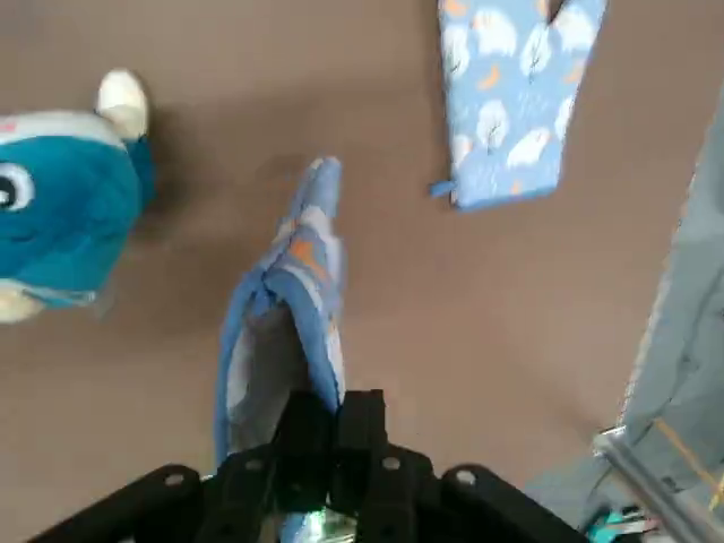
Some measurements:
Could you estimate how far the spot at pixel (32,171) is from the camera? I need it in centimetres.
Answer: Approximately 23.1 centimetres.
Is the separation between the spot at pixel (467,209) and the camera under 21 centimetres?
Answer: no
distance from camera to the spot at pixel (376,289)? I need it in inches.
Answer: Depth: 20.9 inches.
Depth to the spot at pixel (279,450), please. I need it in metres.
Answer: Depth: 0.109 metres.
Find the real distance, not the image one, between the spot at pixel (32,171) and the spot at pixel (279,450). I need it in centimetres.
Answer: About 22.2 centimetres.
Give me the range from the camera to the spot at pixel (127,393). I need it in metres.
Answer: I'd estimate 0.510 metres.
